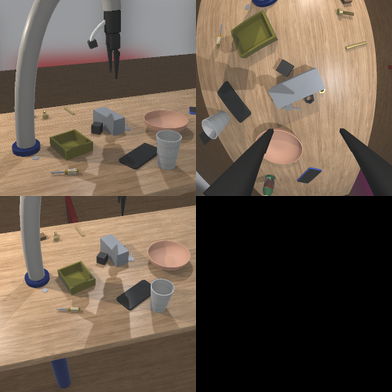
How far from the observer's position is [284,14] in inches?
9.72

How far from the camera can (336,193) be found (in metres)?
0.50

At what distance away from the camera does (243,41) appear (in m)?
0.27

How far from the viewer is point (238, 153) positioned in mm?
402

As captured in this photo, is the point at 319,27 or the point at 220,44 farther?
the point at 220,44

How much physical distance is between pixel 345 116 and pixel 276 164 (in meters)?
0.35

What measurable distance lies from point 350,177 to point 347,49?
2.166 ft

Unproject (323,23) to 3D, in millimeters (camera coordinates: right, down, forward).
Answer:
(79, -215, 249)

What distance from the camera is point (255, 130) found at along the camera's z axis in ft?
1.18

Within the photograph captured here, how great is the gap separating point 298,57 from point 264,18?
164 millimetres

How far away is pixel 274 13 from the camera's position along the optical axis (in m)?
0.25

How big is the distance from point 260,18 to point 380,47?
1.51 metres

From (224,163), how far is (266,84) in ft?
8.49

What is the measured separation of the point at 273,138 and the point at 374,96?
38.7 cm

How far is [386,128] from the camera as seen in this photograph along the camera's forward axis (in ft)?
4.30

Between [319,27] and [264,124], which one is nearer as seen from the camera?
[319,27]

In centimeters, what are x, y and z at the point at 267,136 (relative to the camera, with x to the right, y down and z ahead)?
(-2.8, 4.0, 10.4)

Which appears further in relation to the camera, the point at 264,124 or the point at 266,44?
the point at 264,124

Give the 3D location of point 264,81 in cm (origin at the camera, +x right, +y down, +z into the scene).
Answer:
(-8.7, -4.9, 30.7)

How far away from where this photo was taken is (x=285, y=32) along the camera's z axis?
26.4 cm

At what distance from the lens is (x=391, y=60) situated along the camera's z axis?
1.00 metres
